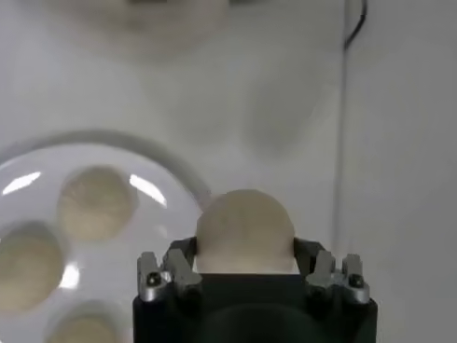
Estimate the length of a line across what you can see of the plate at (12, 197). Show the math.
True span: about 21.5 cm
Edges: (64, 145), (64, 317)
Apparent span = 317 - 145 = 172 px
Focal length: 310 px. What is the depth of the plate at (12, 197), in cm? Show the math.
Distance = focal length * true span / apparent span = 310 * 21.5 / 172 = 38.8 cm
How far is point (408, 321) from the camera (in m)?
0.513
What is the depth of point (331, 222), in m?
0.488
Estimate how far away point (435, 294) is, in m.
0.532
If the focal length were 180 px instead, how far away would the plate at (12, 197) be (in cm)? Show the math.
Distance = focal length * true span / apparent span = 180 * 21.5 / 172 = 22.5 cm
